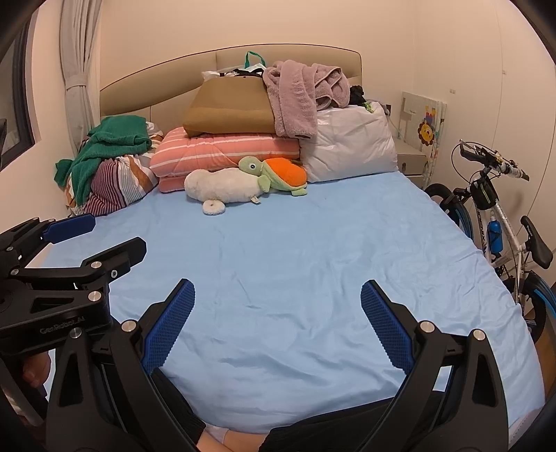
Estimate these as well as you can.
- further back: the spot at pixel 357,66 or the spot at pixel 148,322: spot at pixel 357,66
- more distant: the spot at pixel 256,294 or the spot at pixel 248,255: spot at pixel 248,255
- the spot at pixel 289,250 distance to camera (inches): 22.1
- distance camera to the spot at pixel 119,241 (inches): 24.0
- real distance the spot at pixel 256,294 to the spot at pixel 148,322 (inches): 15.7
